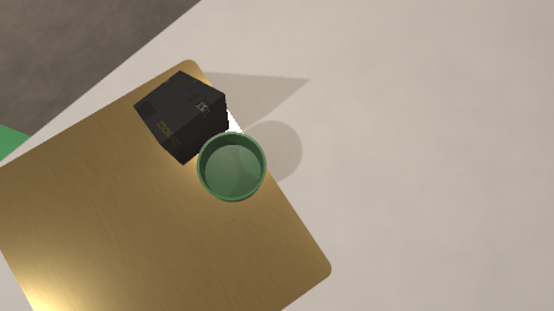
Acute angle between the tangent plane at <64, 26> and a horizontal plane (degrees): 90
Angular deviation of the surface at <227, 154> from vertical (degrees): 89
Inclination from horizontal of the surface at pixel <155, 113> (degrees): 52
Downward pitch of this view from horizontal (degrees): 79
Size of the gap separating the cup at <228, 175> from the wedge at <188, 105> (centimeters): 0.7
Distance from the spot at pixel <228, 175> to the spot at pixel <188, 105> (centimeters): 9.6
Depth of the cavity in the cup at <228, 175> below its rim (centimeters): 4.5
